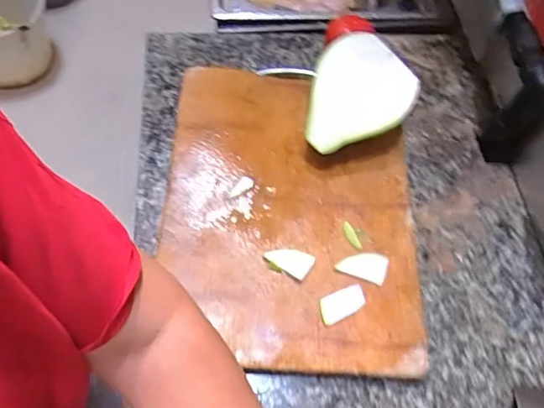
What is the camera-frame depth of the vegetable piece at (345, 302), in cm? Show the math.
Opposite edges: (320, 314), (363, 293)
Physical span across the line of sight ≈ 5.3 cm
Apparent span = √((363 − 320)² + (314 − 293)²) = 48 px
Focal length ≈ 480 px
Depth = focal length × physical span ÷ apparent span = 480 × 5.3 ÷ 48 = 53.0 cm
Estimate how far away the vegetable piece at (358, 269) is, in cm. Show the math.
Opposite edges: (335, 264), (383, 282)
Physical span across the line of sight ≈ 5.9 cm
Apparent span = √((383 − 335)² + (282 − 264)²) = 51 px
Depth = focal length × physical span ÷ apparent span = 480 × 5.9 ÷ 51 = 55.5 cm
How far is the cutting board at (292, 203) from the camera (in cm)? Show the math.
Opposite edges: (293, 77), (293, 371)
Physical span across the line of sight ≈ 35.9 cm
Apparent span = 371 − 77 = 294 px
Depth = focal length × physical span ÷ apparent span = 480 × 35.9 ÷ 294 = 58.6 cm
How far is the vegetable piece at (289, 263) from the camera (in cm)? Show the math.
Opposite edges: (264, 252), (307, 275)
Physical span across the line of sight ≈ 5.5 cm
Apparent span = √((307 − 264)² + (275 − 252)²) = 49 px
Depth = focal length × physical span ÷ apparent span = 480 × 5.5 ÷ 49 = 53.9 cm
